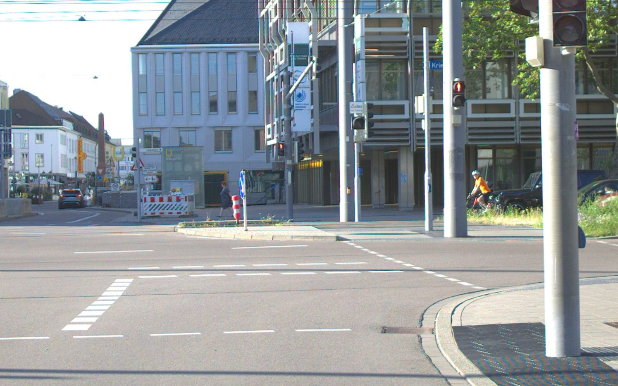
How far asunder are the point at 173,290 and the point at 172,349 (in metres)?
6.17

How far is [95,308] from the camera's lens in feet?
52.0

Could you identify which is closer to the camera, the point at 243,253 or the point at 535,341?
the point at 535,341

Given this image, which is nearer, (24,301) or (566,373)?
(566,373)

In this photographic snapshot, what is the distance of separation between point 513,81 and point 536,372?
58.0 metres

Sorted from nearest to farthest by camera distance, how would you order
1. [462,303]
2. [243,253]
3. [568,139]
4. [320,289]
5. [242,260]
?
1. [462,303]
2. [320,289]
3. [242,260]
4. [243,253]
5. [568,139]

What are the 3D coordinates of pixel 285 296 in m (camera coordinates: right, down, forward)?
(-0.29, 1.27, 17.37)

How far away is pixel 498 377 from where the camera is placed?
1062cm

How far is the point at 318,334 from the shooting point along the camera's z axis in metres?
13.4

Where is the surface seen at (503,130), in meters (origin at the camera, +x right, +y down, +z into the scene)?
(9.15, -2.92, 66.86)

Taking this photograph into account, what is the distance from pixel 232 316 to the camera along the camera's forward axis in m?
14.9

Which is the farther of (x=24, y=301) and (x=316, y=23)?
(x=316, y=23)

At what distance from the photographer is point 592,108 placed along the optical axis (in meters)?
67.9

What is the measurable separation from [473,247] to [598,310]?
37.4 ft

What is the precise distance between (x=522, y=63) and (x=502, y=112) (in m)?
2.92

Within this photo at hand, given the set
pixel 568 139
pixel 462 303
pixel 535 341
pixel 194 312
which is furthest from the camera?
pixel 568 139

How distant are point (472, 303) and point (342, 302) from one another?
149cm

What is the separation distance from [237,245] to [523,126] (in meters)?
41.6

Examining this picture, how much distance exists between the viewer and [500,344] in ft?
41.0

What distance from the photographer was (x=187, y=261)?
78.0 ft

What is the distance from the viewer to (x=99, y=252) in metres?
26.1

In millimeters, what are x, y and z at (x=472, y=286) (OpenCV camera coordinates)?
(2203, 1249, 19125)

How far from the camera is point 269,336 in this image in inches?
513
